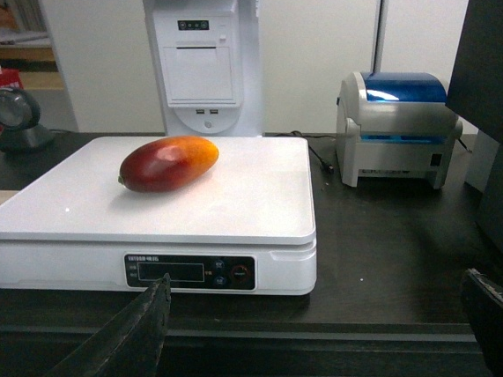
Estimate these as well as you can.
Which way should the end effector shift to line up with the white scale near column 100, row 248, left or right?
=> left
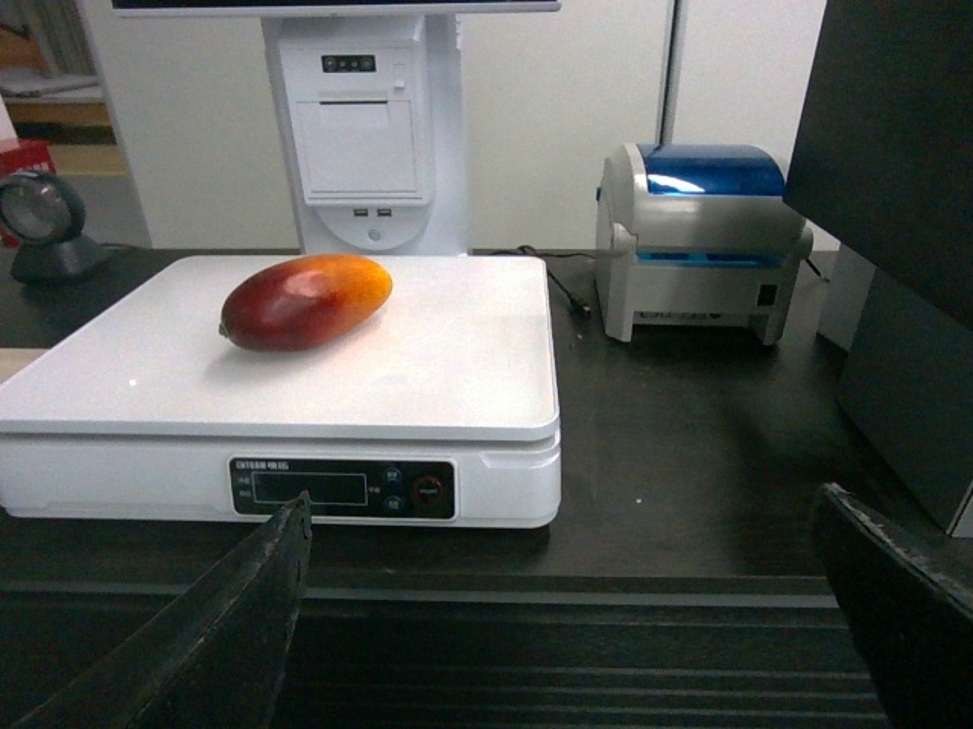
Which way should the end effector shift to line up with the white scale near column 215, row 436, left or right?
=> left
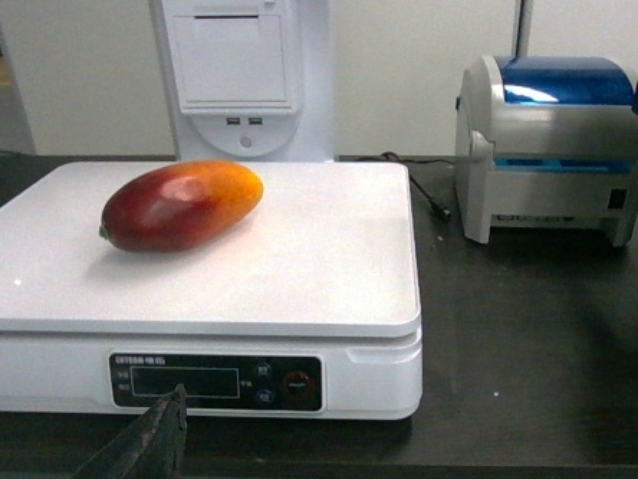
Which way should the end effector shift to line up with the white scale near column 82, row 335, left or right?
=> left
